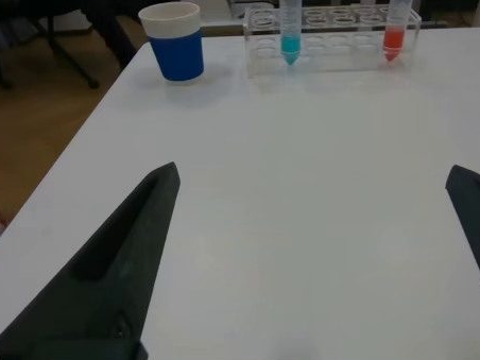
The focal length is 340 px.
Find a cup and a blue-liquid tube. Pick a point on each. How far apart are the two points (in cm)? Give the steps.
Cup: at (170, 19), depth ≈ 41.8 cm
Blue-liquid tube: at (290, 43), depth ≈ 47.8 cm
Gap in the image plane ≈ 14.8 cm
Depth gap = 47.8 − 41.8 = 6.0 cm
Distance = √(gap in the image plane² + depth gap²) = √(14.8² + 6.0²) = 16.0 cm
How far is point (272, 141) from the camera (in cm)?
38.8
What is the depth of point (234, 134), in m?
0.40
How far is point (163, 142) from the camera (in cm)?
39.0
